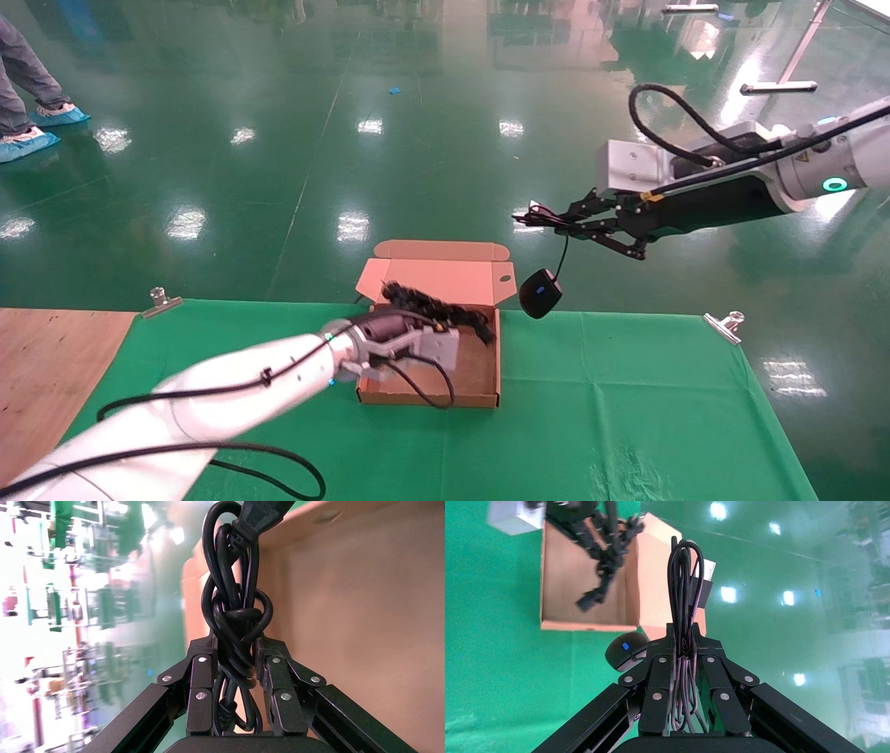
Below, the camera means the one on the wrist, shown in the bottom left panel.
Depth to pixel (x=241, y=645), please.
1: 46.0cm
2: 83.3cm
3: 25.4cm
4: 14.0cm
=> 4
Depth of pixel (x=358, y=719) from the viewer?
1: 5.0cm
2: 8.8cm
=> 2
how far away is pixel (x=241, y=645) from pixel (x=275, y=662)
1: 1.6cm
2: 1.0cm
3: 2.6cm
=> 3
Please compute the straight-line distance between pixel (x=403, y=738) and pixel (x=288, y=743).
1: 57.2cm
2: 19.7cm
3: 97.5cm
4: 33.6cm
=> 2
I'm trying to tell which is farther from the camera, pixel (x=288, y=743) or pixel (x=388, y=559).
1: pixel (x=388, y=559)
2: pixel (x=288, y=743)
=> 1
